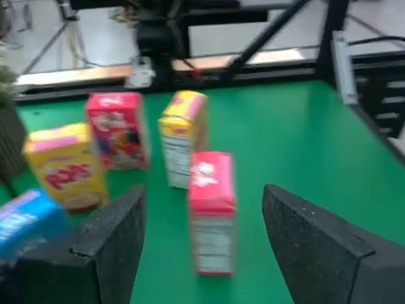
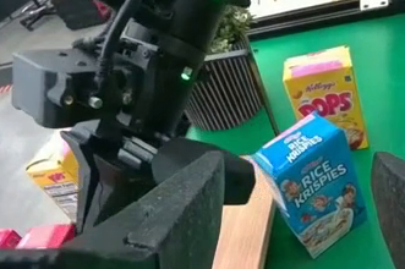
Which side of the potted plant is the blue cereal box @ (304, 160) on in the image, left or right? right
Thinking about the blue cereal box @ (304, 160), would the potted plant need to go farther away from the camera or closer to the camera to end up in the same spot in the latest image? closer
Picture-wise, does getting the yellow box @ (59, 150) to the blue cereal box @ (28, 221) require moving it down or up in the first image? down
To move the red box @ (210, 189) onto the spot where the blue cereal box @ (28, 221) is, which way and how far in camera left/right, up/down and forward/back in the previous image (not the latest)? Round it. left by 16 centimeters, down by 3 centimeters, back by 1 centimeter
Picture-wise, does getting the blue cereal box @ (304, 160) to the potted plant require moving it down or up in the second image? up
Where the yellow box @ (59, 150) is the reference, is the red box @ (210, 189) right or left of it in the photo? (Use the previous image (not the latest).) right
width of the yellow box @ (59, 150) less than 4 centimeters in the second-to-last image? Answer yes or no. no
